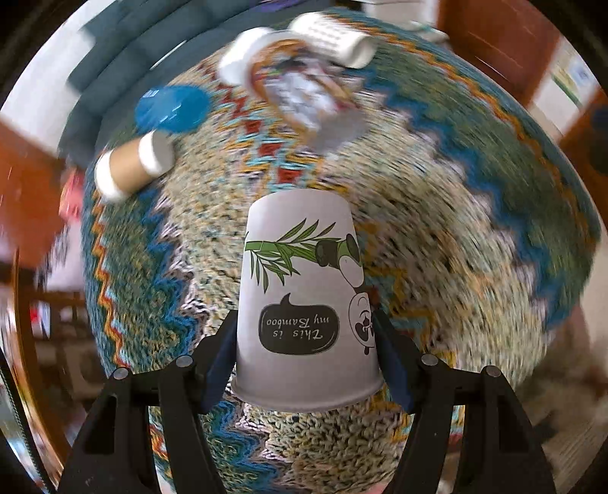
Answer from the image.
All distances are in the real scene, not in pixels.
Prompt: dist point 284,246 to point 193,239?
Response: 15.4 centimeters

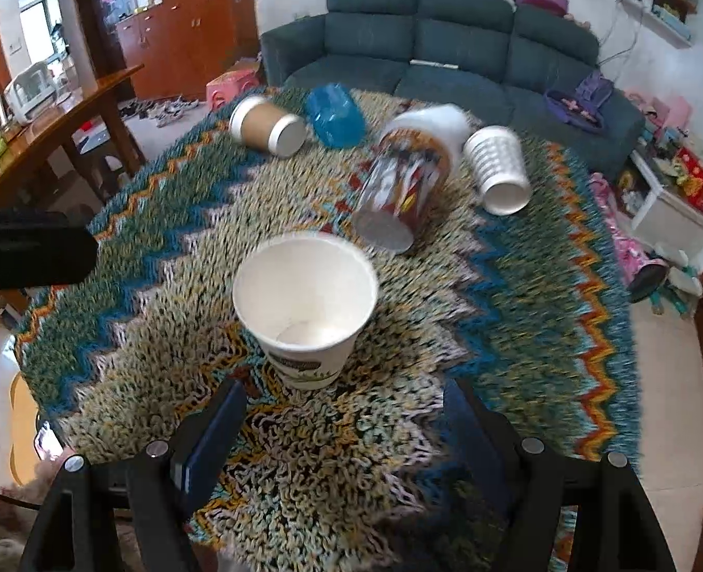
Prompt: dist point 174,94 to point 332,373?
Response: 303.7 centimeters

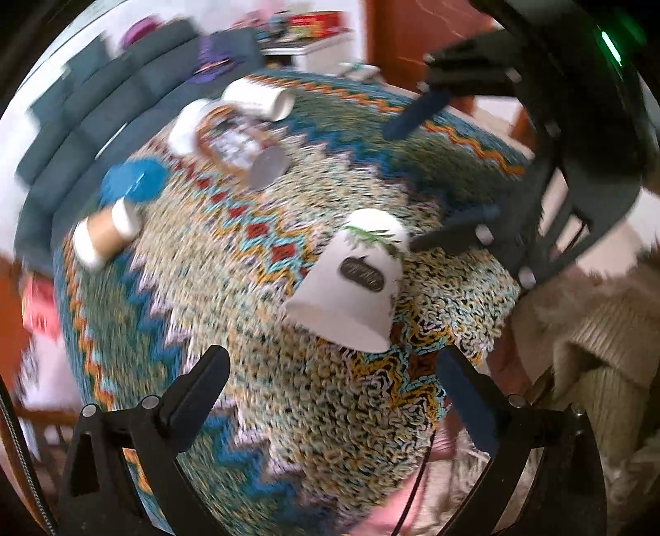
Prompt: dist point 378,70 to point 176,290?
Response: 206.8 centimeters

